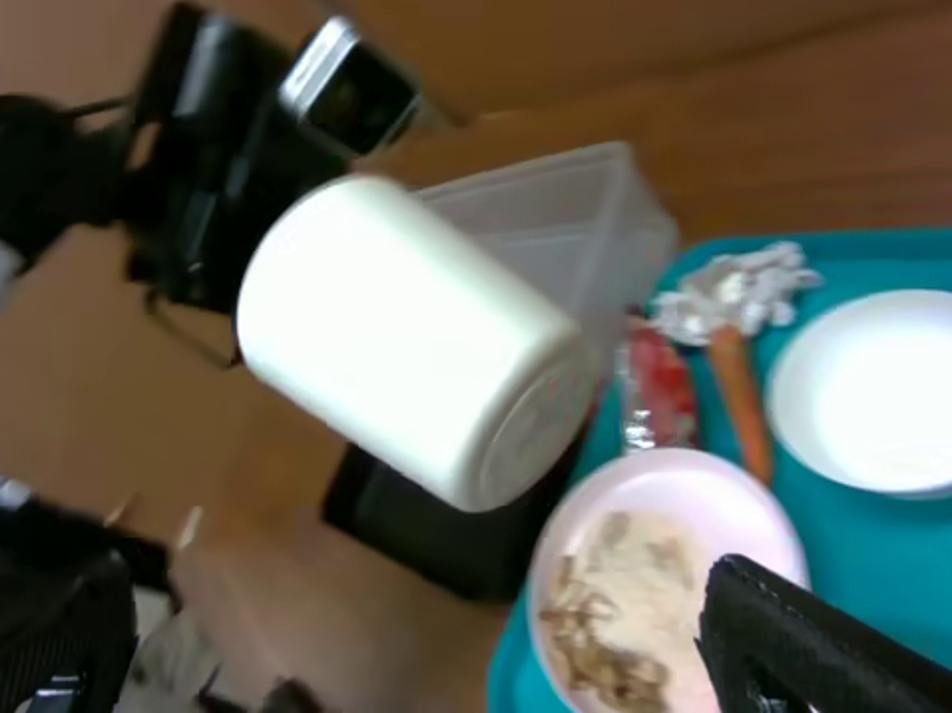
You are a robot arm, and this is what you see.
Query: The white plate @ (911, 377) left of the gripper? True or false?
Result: false
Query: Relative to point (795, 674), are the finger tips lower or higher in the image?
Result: higher
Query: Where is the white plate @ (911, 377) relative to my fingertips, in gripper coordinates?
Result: right: 28.2 centimetres, down: 9.5 centimetres, forward: 25.9 centimetres
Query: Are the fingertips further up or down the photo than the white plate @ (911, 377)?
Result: down
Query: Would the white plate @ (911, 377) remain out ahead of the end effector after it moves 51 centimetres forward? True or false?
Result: false
